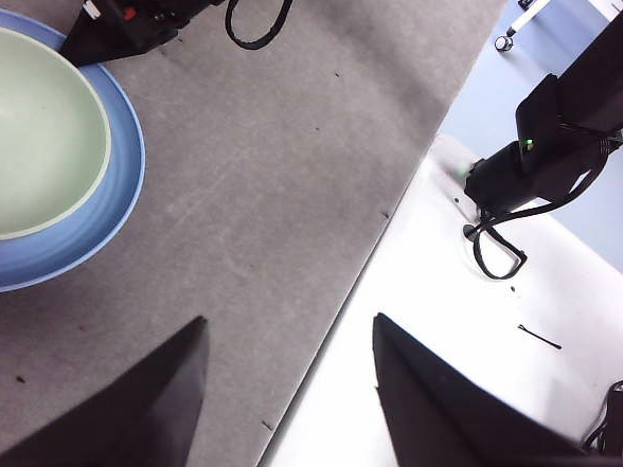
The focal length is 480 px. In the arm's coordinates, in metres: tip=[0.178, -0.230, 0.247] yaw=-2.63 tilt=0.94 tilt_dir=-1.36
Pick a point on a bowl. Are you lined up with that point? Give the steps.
Bowl: at (9, 128)
Where the gripper would land if lowered straight down: (161, 426)
Error right in the image ≈ -0.129 m
Error up in the image ≈ 0.183 m
Image right, in the arm's axes = (cos(yaw), sin(yaw)) = (cos(-2.63), sin(-2.63)) = (-0.872, -0.490)
Image up, in the arm's axes = (-sin(yaw), cos(yaw)) = (0.490, -0.872)
Move = error right · image right + error up · image up = -0.129 · (-0.872, -0.490) + 0.183 · (0.490, -0.872) = (0.202, -0.096) m
Goal = tip + move = (0.178, -0.230) + (0.202, -0.096) = (0.380, -0.326) m
Length of the move = √(0.202² + (-0.096)²) = 0.224 m
Lined up (within 0.02 m)? 0.224 ≥ 0.02, so no
